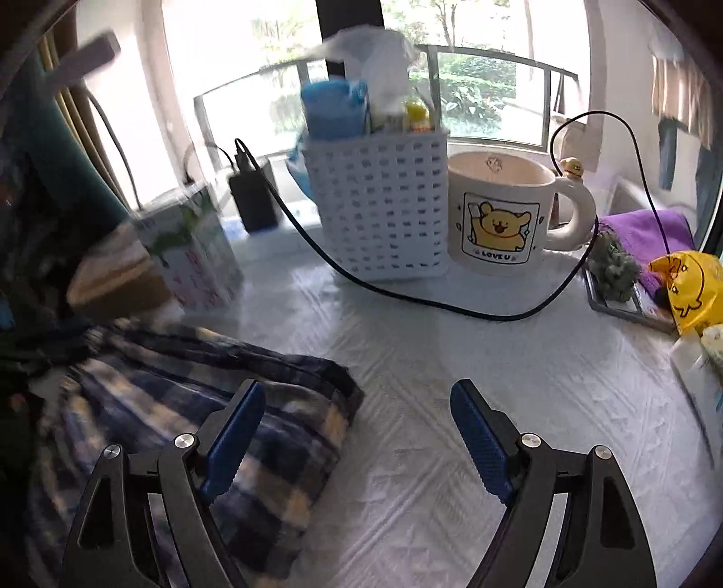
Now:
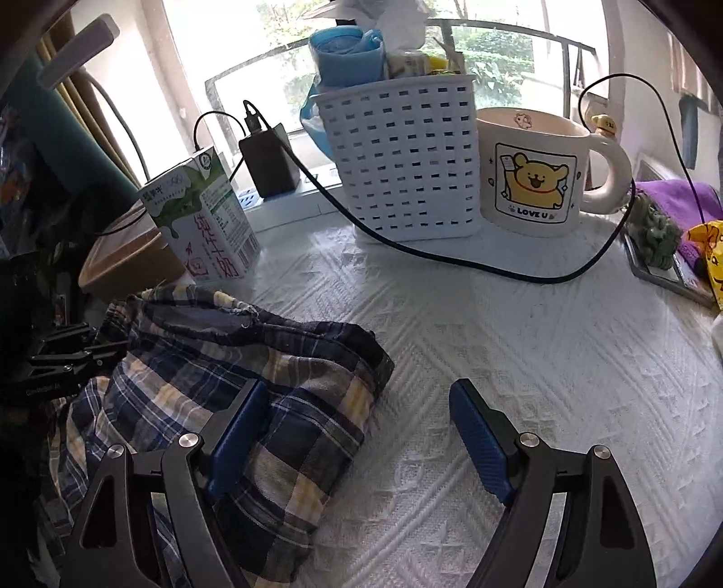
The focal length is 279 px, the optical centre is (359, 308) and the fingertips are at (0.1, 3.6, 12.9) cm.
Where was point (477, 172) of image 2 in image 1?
[445, 220]
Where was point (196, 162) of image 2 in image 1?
[191, 201]
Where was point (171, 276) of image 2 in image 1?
[159, 301]
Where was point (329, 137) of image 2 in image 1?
[312, 185]
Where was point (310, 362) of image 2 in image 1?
[293, 389]
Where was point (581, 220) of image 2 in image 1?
[544, 258]
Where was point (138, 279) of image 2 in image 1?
[127, 302]
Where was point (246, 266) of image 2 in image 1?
[231, 297]
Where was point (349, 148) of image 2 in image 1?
[329, 197]
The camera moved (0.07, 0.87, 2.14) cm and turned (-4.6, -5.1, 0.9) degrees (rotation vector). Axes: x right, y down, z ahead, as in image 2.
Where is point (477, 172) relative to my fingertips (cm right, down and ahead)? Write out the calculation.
Same point in image 1: (445, 220)
Lens distortion: too large to triangulate
Depth ≈ 14.4 cm
Right of the camera ≈ 7.2 cm
Down from the camera ≈ -8.3 cm
Offset = (right, down, depth) − fingertips = (7.2, -8.3, 14.4) − (0.1, 3.6, 12.9) = (7.1, -11.9, 1.5) cm
Between the fingers? no
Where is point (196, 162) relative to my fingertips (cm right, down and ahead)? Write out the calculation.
Same point in image 1: (191, 201)
Lens distortion: too large to triangulate
Depth ≈ 14.5 cm
Right of the camera ≈ -10.9 cm
Down from the camera ≈ -9.8 cm
Offset = (right, down, depth) − fingertips = (-10.9, -9.8, 14.5) − (0.1, 3.6, 12.9) = (-11.0, -13.4, 1.6) cm
Between the fingers? no
